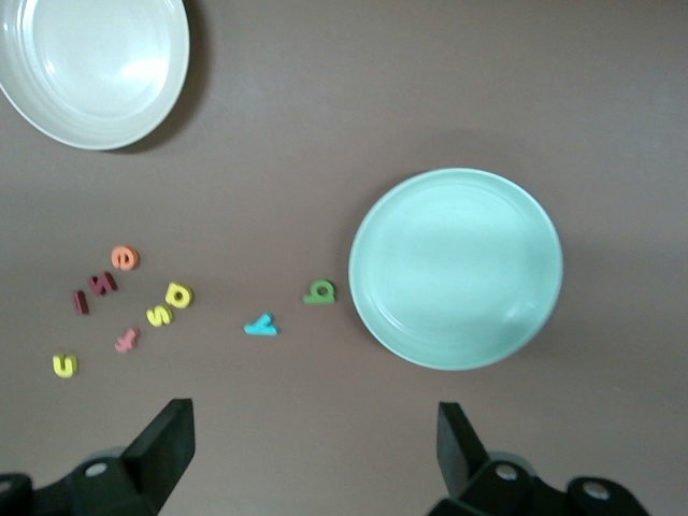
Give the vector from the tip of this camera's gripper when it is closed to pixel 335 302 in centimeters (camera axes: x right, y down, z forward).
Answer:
(-0.1, -1.4, 27.9)

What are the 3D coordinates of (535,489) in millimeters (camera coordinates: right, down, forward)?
(46, 56, 100)

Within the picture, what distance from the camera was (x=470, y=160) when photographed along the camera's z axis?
39.7 cm

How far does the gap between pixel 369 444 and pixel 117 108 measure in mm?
449

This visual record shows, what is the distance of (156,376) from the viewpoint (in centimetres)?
48.6

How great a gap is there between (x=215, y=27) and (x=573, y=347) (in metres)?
0.478

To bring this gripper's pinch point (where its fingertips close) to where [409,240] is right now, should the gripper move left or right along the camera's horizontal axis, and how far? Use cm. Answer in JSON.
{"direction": "right", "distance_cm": 7.3}

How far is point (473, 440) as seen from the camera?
12.0 centimetres

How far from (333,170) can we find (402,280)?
130 mm

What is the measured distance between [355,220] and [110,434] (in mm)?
407

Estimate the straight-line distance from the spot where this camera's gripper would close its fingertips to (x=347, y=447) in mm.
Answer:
357

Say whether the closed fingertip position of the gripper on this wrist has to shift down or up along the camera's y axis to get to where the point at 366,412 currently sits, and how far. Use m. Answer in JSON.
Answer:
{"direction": "down", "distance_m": 0.113}

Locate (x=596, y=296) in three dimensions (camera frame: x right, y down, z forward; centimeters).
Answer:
(25.1, 3.7, 41.5)

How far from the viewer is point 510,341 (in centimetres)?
41.4

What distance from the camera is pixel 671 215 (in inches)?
15.39

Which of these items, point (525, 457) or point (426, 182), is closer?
point (426, 182)

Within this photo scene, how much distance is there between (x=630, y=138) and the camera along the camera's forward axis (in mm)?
379

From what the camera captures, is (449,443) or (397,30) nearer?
(449,443)

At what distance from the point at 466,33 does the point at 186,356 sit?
0.441m

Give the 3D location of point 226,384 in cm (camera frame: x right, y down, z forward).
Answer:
(-13.9, 14.4, 47.9)

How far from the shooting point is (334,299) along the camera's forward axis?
436 mm

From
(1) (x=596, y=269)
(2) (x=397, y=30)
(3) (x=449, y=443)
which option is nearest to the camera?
(3) (x=449, y=443)

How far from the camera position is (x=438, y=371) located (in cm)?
45.0

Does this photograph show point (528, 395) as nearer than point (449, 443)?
No

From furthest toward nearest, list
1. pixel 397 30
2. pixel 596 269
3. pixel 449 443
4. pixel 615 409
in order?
pixel 615 409 → pixel 596 269 → pixel 397 30 → pixel 449 443

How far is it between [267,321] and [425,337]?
169mm

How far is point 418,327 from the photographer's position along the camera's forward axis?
435 mm
